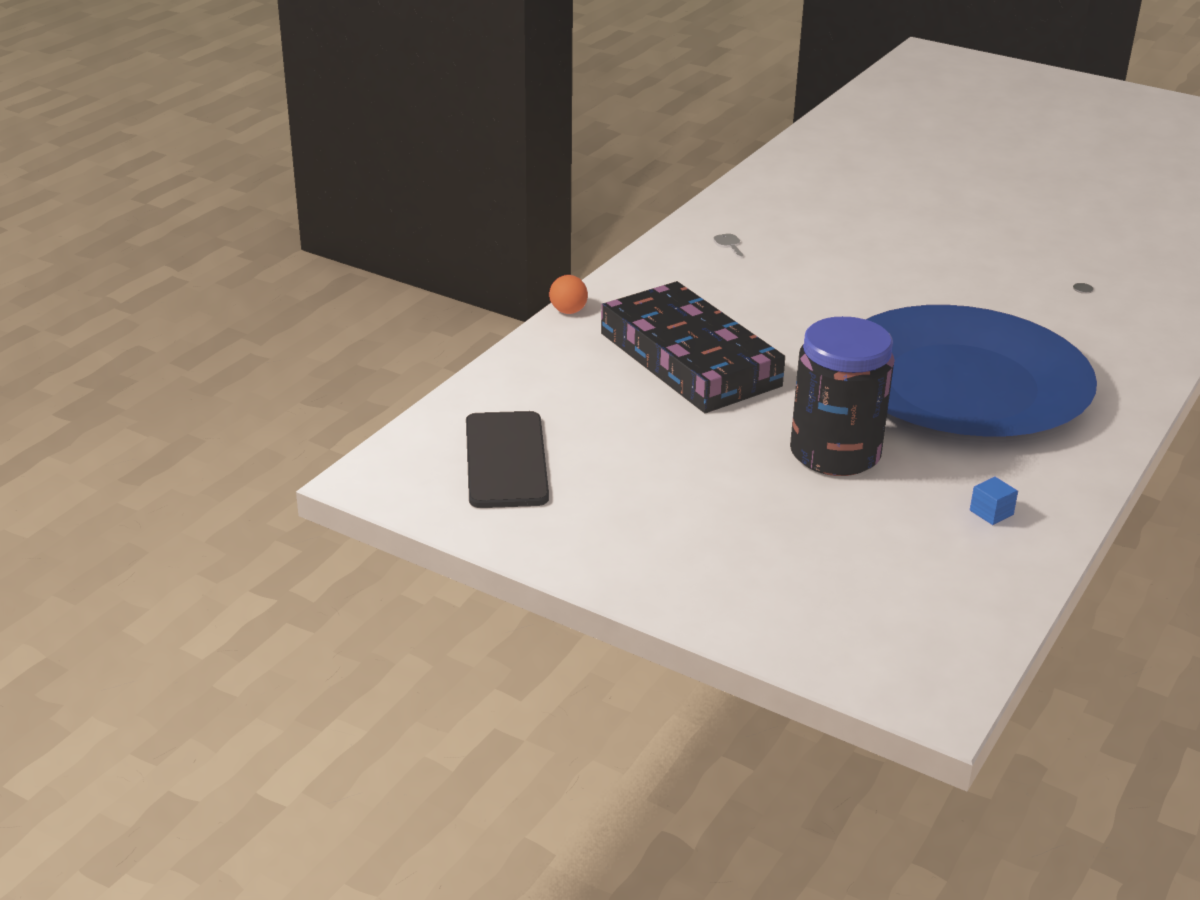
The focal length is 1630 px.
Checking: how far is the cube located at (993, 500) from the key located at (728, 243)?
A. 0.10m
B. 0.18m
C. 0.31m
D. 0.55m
D
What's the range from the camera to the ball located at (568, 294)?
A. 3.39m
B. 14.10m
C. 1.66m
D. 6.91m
C
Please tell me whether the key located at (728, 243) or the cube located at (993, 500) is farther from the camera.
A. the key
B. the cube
A
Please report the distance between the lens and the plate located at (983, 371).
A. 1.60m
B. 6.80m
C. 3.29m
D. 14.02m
A
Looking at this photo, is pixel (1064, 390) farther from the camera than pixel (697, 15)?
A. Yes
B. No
B
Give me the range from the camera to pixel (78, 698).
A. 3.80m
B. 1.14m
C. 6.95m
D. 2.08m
D
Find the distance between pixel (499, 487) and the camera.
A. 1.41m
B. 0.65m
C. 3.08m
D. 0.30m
A
